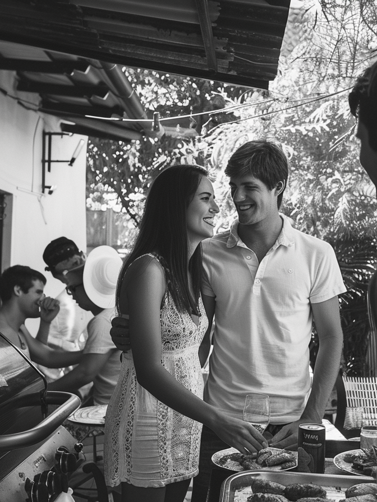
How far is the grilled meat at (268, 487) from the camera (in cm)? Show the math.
Edges: (250, 485), (285, 487)
Real size ≈ 9.8 cm
Size in the image = √((285 - 250)² + (487 - 485)²) = 35 px
Focal length ≈ 610 px
Depth = focal length · real size / size in the image = 610 · 9.8 / 35 = 170.8 cm
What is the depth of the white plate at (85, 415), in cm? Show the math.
Edges: (67, 418), (105, 416)
Real size ≈ 23.7 cm
Size in the image = √((105 - 67)² + (418 - 416)²) = 38 px
Depth = focal length · real size / size in the image = 610 · 23.7 / 38 = 380.4 cm
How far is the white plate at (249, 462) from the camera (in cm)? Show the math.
Edges: (211, 460), (297, 459)
Real size ≈ 28.2 cm
Size in the image = √((297 - 211)² + (460 - 459)²) = 86 px
Depth = focal length · real size / size in the image = 610 · 28.2 / 86 = 200.0 cm
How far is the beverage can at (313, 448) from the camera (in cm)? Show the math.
Edges: (312, 423), (310, 472)
Real size ≈ 15.2 cm
Size in the image = √((312 - 310)² + (472 - 423)²) = 49 px
Depth = focal length · real size / size in the image = 610 · 15.2 / 49 = 189.2 cm
